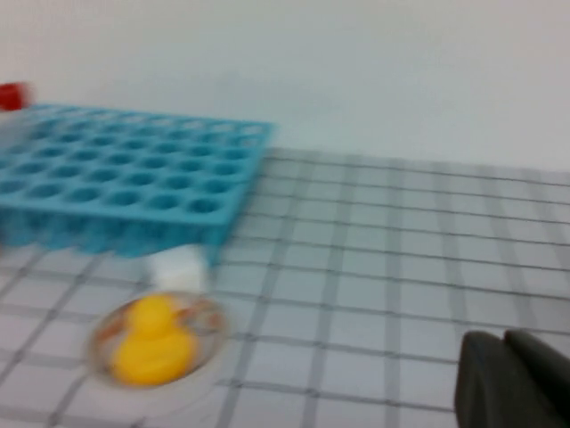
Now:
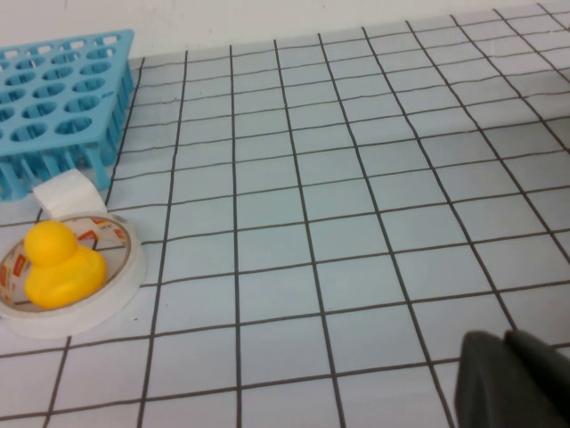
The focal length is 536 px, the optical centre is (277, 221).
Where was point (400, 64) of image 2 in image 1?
[519, 213]
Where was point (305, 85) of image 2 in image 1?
[419, 211]
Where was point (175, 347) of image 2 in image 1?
out of view
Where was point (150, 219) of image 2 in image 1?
[246, 310]
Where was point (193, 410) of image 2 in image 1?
out of view
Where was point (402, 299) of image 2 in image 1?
out of view
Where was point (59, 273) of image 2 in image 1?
[157, 347]
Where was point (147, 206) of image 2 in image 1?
[246, 295]
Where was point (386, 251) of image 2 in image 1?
hidden
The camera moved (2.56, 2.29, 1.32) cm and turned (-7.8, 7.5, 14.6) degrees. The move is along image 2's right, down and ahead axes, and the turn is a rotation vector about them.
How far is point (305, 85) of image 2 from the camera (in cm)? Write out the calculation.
Match in image 1: (419, 211)
Lens distortion: small
With the camera's turn undone = (419, 211) rotated by (7.8, -7.5, -14.6) degrees = (332, 113)
Disparity in y = 113 - 85 = 28 px
Pixels from centre = 113 - 221 = -108 px
Depth = (focal length * move down - pixels from centre * move ahead) / disparity = (536 * 2.29 - (-108) * 1.32) / 28 = (1227.44 - (-142.56)) / 28 = 1370 / 28 = 48.9 cm
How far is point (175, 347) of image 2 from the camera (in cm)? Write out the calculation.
Match in image 1: out of view, so can't triangulate
Depth by eye ≈ 28.9 cm
